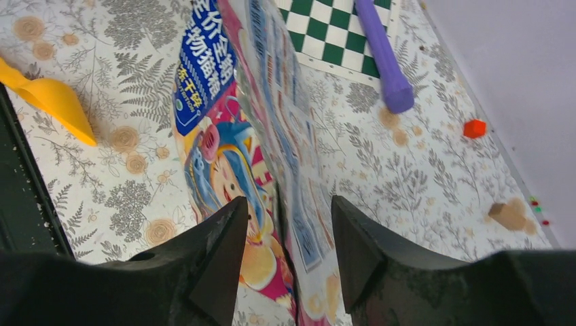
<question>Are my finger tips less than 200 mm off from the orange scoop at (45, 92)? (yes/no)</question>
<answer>No.</answer>
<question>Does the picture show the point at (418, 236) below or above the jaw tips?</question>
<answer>Below.</answer>
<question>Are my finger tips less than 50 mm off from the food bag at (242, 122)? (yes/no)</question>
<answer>No.</answer>
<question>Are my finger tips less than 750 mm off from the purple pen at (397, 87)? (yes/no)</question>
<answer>Yes.</answer>
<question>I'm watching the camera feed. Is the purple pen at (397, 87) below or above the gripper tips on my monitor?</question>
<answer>Above.</answer>
